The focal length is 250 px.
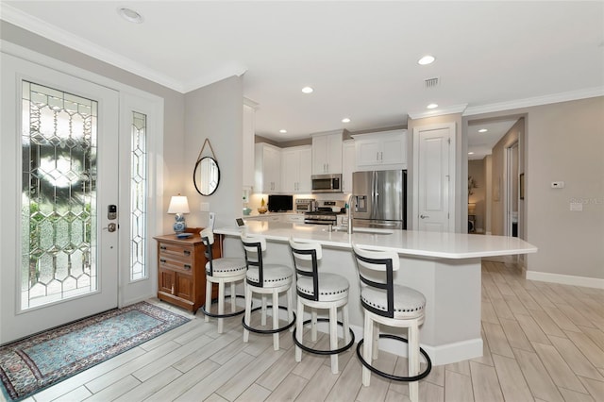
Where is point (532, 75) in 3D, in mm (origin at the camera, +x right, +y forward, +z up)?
(2827, 3080, 1543)

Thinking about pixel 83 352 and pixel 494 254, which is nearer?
pixel 494 254

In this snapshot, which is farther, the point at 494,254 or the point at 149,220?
the point at 149,220

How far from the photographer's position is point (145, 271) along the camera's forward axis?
3094 millimetres

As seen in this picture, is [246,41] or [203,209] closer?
[246,41]

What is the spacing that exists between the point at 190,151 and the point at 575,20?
4098 millimetres

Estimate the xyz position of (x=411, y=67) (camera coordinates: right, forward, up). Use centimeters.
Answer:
(125, 288, 153)

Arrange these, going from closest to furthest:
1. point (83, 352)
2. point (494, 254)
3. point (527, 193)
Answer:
point (494, 254), point (83, 352), point (527, 193)

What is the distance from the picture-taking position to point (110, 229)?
2750 mm

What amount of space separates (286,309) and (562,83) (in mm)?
4538

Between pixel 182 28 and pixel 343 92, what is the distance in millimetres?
2139

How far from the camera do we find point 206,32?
2297 mm

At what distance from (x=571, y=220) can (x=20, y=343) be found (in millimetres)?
6558

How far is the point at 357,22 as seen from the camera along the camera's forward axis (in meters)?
2.15

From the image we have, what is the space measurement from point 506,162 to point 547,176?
1993 millimetres

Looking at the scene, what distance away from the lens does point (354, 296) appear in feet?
7.47

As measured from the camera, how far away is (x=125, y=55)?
269 centimetres

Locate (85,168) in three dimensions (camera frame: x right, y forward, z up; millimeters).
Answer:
(-2218, 2574, 333)

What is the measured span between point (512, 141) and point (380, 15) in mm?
4485

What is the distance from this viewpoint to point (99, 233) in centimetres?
267

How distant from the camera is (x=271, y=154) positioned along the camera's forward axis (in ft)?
19.7

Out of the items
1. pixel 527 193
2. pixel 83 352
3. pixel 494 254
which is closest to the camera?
pixel 494 254

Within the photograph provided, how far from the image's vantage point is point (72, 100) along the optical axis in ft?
8.19
